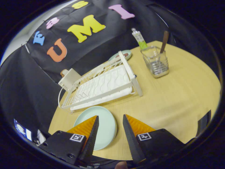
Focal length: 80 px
The depth of the white dish rack at column 104, row 84 is forty-one centimetres.
The wooden table at column 169, row 98 sits seventeen centimetres from the camera.
From the viewpoint of this photo, the pale green plate at column 104, row 126 is twenty centimetres away.
The beige box at column 70, row 78 has a depth from the camera of fifty-seven centimetres.
Measured from the camera, the surface at column 147, row 46 sits behind the surface at column 92, row 128 by thirty-four centimetres.
